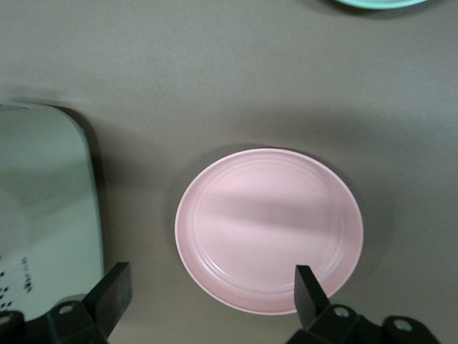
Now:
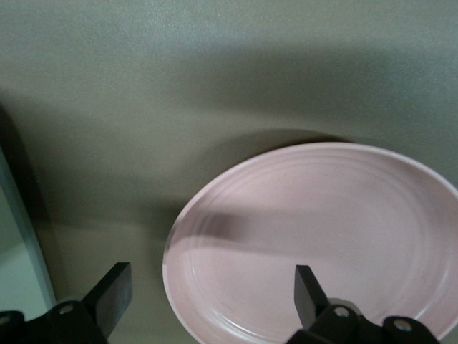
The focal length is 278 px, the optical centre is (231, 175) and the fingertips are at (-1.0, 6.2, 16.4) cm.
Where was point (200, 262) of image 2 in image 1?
[198, 226]
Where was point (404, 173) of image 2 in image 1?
[321, 175]
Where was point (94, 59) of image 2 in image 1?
[146, 103]
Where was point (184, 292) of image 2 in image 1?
[187, 245]
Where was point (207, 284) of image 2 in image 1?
[202, 243]
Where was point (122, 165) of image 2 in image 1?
[155, 161]
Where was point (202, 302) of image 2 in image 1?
[198, 255]
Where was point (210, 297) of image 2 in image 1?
[203, 252]
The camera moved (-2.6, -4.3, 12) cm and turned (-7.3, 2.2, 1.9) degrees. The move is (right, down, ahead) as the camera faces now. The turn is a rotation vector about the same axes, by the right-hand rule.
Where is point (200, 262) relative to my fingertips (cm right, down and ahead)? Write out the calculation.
In image 1: (198, 226)
Lens distortion: small
Corrected for the turn = (198, 226) rotated by (7.3, -2.2, -1.9) degrees = (189, 191)
Parallax in y = 191 - 262 = -71 px
Pixels from centre = 191 - 175 = 16 px
Depth = (focal length * move down - pixels from centre * move ahead) / parallax = (278 * (-4.3) - 16 * 12) / (-71) = (-1195.4 - 192) / (-71) = -1387.4 / (-71) = 19.5 cm
Right of the camera = (x - centre x) * depth / focal length = (200 - 231) * 19.5 / 278 = -2.2 cm
Down from the camera = (y - centre y) * depth / focal length = (262 - 175) * 19.5 / 278 = 6.1 cm
Offset = (right, down, depth) - fingertips = (-2.2, 6.1, 19.5) - (-1.0, 6.2, 16.4) = (-1.2, -0.1, 3.1) cm
Is that point where the fingertips would close? no
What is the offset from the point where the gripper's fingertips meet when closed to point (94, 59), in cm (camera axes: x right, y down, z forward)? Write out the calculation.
In image 1: (146, 103)
Lens distortion: small
Corrected for the turn = (146, 103) rotated by (7.3, -2.2, -1.9) degrees = (127, 66)
Parallax in x = 127 - 94 = 33 px
Pixels from centre = 127 - 231 = -104 px
Depth = (focal length * move right - pixels from centre * move ahead) / parallax = (278 * (-2.6) - (-104) * 12) / 33 = (-722.8 - (-1248)) / 33 = 525.2 / 33 = 15.9 cm
Right of the camera = (x - centre x) * depth / focal length = (94 - 231) * 15.9 / 278 = -7.8 cm
Down from the camera = (y - centre y) * depth / focal length = (59 - 175) * 15.9 / 278 = -6.6 cm
Offset = (right, down, depth) - fingertips = (-7.8, -6.6, 15.9) - (-1.0, 6.2, 16.4) = (-6.8, -12.8, -0.5) cm
Is that point where the fingertips would close? no
